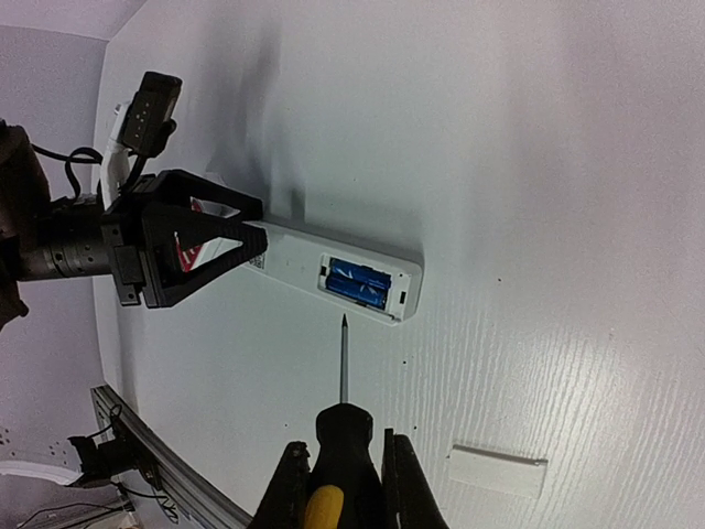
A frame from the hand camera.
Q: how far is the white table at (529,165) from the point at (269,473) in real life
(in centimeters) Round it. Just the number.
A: 35
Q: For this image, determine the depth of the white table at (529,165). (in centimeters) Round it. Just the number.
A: 18
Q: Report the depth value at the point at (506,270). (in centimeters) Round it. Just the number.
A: 19
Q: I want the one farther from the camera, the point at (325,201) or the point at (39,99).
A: point at (39,99)
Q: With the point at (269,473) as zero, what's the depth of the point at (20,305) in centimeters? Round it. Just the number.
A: -12
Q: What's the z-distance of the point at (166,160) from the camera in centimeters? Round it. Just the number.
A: 40
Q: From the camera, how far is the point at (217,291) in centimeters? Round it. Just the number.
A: 35
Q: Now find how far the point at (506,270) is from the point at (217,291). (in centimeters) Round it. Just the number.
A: 26
